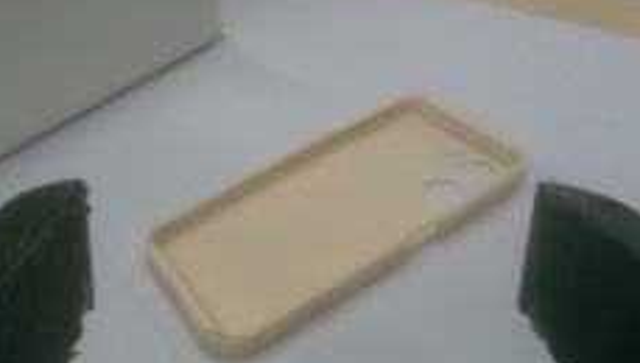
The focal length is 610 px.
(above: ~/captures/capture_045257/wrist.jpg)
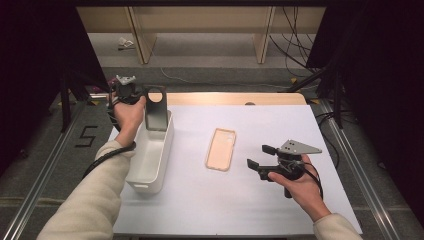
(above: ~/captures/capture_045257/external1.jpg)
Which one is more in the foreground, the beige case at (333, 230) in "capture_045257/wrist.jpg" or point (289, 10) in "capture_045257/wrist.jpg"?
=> The beige case at (333, 230) in "capture_045257/wrist.jpg".
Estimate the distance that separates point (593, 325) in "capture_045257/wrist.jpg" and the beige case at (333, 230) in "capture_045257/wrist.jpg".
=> 0.192 m.
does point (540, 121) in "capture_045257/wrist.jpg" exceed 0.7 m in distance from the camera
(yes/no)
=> No.
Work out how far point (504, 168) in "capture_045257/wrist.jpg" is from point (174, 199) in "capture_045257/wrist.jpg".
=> 0.161 m.
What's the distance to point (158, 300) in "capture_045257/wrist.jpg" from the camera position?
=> 0.256 m.
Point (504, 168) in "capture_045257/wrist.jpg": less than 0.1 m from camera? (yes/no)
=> No.
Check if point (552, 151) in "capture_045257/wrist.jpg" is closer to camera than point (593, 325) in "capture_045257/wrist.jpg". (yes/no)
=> No.
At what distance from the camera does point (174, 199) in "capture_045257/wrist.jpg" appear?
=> 0.304 m.
